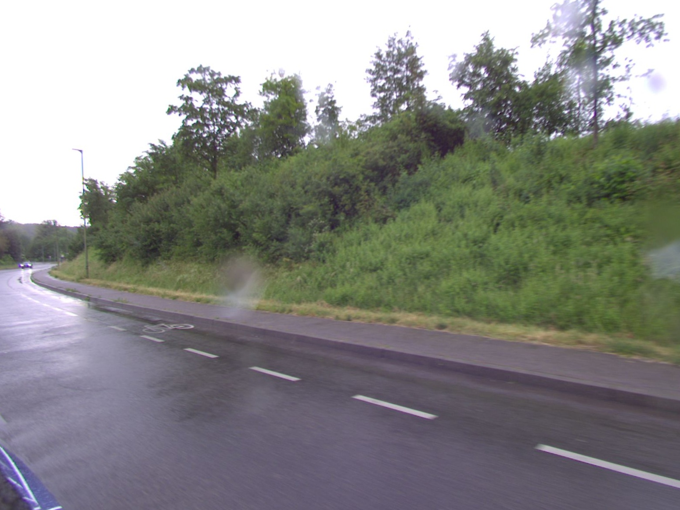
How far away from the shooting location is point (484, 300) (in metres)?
8.51

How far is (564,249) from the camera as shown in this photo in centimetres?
905

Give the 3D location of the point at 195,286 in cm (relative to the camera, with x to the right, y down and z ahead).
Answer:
(-555, 119, 1723)

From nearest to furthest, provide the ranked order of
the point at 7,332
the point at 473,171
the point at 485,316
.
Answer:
the point at 485,316 < the point at 7,332 < the point at 473,171

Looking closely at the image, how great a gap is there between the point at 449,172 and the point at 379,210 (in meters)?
2.97

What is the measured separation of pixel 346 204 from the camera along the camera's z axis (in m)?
15.5

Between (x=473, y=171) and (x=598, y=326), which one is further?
(x=473, y=171)

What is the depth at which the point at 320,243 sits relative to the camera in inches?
542

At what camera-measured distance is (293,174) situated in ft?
61.8

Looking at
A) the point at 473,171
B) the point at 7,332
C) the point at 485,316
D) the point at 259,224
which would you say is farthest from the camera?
the point at 259,224

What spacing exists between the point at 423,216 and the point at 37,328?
10404mm

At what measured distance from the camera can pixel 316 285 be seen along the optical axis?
12561 millimetres

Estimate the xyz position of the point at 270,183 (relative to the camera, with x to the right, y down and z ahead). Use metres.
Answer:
(-3.21, -3.24, 20.56)

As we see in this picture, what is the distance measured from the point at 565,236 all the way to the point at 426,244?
3.29 meters

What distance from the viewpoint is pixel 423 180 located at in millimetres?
15814

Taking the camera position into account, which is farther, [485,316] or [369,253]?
[369,253]

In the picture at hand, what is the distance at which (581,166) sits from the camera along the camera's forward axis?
11402 millimetres

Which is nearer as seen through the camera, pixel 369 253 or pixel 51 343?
pixel 51 343

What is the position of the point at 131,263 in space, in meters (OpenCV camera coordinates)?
(-12.15, 0.49, 26.35)

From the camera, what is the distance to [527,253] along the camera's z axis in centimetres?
894

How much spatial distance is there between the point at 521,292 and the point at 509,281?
1.50 feet

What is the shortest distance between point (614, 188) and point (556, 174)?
199 cm

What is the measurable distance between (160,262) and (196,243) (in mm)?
3020
